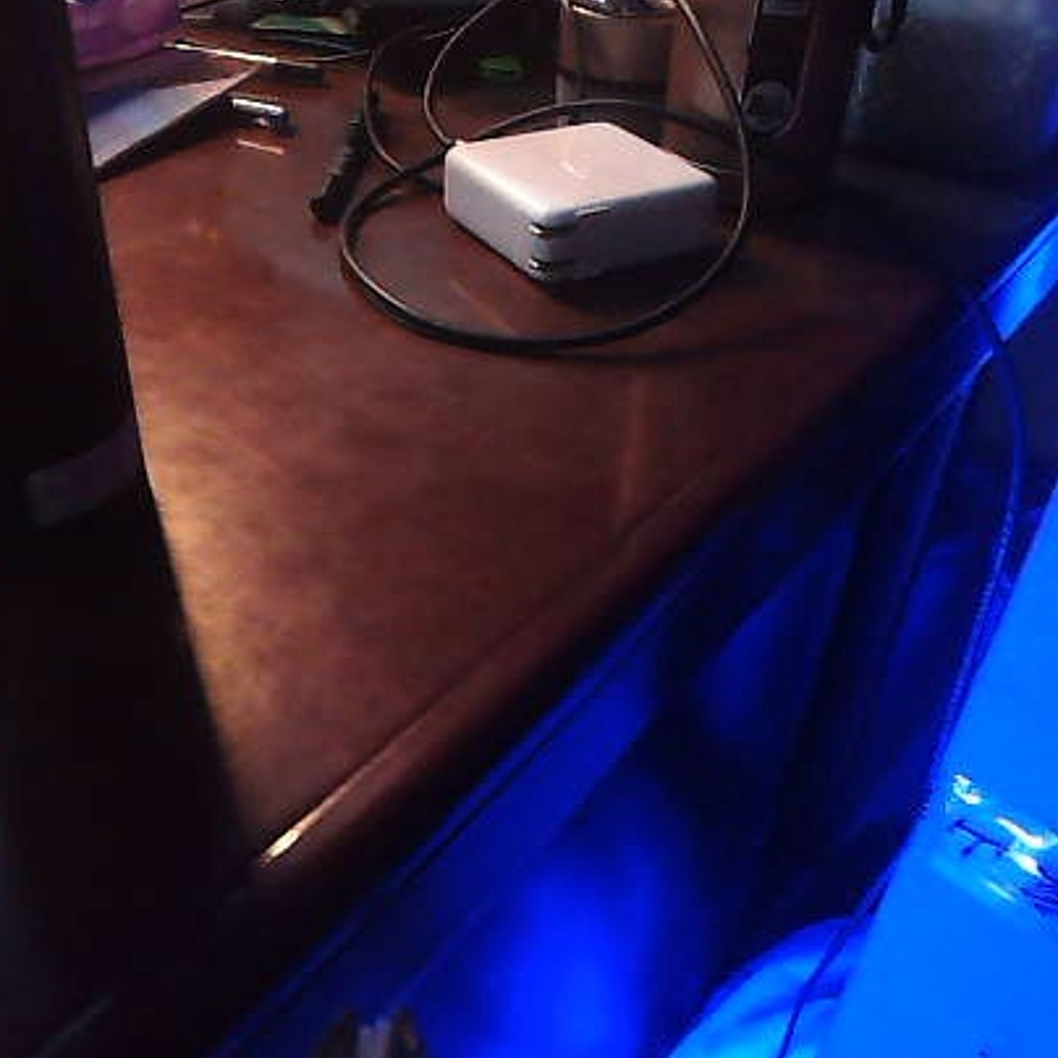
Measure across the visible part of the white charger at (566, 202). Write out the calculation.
True size ~ 9.7 cm
Edges: (457, 220), (713, 179)
Size in the image = sqrt((713 - 457)**2 + (220 - 179)**2) = 259 px
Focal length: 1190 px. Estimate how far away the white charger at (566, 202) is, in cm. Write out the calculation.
Distance from the camera = focal length * true size / size in the image = 1190 * 9.7 / 259 = 44.6 cm
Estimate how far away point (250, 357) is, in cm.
37.8
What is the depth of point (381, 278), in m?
0.43
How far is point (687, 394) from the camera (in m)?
0.37
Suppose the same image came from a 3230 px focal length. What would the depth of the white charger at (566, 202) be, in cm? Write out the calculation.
Distance from the camera = focal length * true size / size in the image = 3230 * 9.7 / 259 = 121.0 cm
